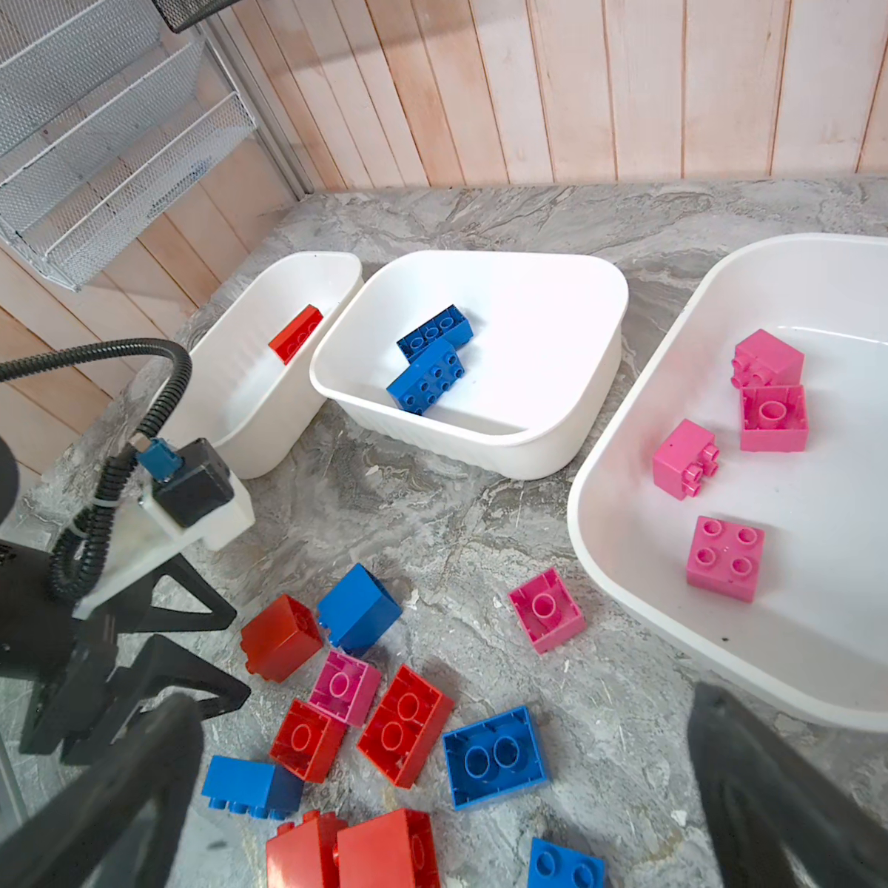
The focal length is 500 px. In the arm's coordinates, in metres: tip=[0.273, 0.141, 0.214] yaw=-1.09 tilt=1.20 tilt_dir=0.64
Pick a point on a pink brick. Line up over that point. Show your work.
Pink brick: at (686, 457)
Where the gripper would land: (591, 815)
Gap right in the image ≈ 0.090 m
Gap up in the image ≈ 0.151 m
Image right, in the arm's axes = (cos(yaw), sin(yaw)) = (cos(-1.09), sin(-1.09)) = (0.462, -0.887)
Image up, in the arm's axes = (-sin(yaw), cos(yaw)) = (0.887, 0.462)
Move = gap right × image right + gap up × image up = 0.090 × (0.462, -0.887) + 0.151 × (0.887, 0.462) = (0.176, -0.010) m
Goal = tip + move = (0.273, 0.141) + (0.176, -0.010) = (0.449, 0.131) m
Distance to move = √(0.176² + (-0.010)²) = 0.176 m
Lined up to begin with (within 0.02 m)? 0.176 ≥ 0.02, so no
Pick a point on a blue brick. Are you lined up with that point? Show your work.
Blue brick: at (493, 750)
Where the gripper would land: (591, 815)
Gap right in the image ≈ -0.040 m
Gap up in the image ≈ 0.025 m
Image right, in the arm's axes = (cos(yaw), sin(yaw)) = (cos(-1.09), sin(-1.09)) = (0.462, -0.887)
Image up, in the arm's axes = (-sin(yaw), cos(yaw)) = (0.887, 0.462)
Move = gap right × image right + gap up × image up = -0.040 × (0.462, -0.887) + 0.025 × (0.887, 0.462) = (0.004, 0.047) m
Goal = tip + move = (0.273, 0.141) + (0.004, 0.047) = (0.277, 0.188) m
Distance to move = √(0.004² + 0.047²) = 0.047 m
Lined up (within 0.02 m)? 0.047 ≥ 0.02, so no
